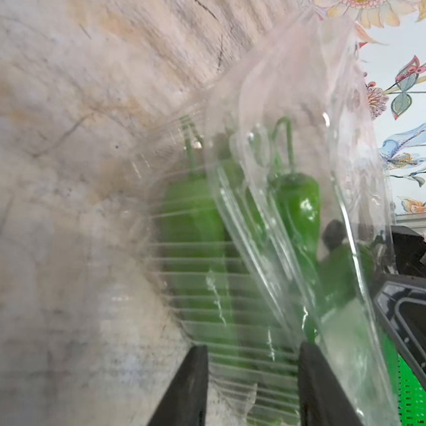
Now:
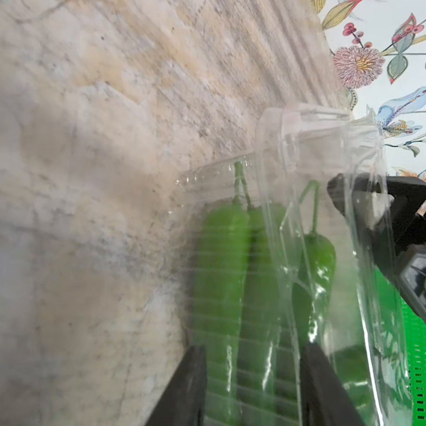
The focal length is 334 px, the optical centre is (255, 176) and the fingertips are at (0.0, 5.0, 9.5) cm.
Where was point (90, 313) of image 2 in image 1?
out of view
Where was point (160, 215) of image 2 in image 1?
[171, 315]
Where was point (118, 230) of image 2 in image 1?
[131, 344]
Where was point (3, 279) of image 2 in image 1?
out of view
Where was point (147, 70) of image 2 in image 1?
[159, 165]
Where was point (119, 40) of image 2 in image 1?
[133, 144]
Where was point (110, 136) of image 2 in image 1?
[123, 247]
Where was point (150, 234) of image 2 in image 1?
[162, 339]
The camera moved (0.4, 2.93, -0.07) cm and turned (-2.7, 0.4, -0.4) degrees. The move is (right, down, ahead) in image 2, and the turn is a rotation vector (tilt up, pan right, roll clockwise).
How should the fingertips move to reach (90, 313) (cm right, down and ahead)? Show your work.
Match in image 1: out of view, so can't triangulate
Estimated depth ≈ 10.0 cm
Right of the camera ≈ -4.9 cm
Down from the camera ≈ 3.8 cm
Offset = (right, down, depth) - fingertips = (-4.9, 3.8, 10.0) - (0.0, 5.0, 9.5) = (-4.9, -1.2, 0.5) cm
Between the fingers? maybe
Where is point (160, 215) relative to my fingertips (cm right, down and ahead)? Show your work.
Match in image 1: (171, 315)
Lens distortion: small, but non-square pixels can throw off triangulation
Estimated depth ≈ 13.1 cm
Right of the camera = (x - centre x) × depth / focal length = (160 - 255) × 13.1 / 334 = -3.7 cm
Down from the camera = (y - centre y) × depth / focal length = (215 - 176) × 13.1 / 334 = 1.5 cm
Offset = (right, down, depth) - fingertips = (-3.7, 1.5, 13.1) - (0.0, 5.0, 9.5) = (-3.7, -3.5, 3.6) cm
Between the fingers? no
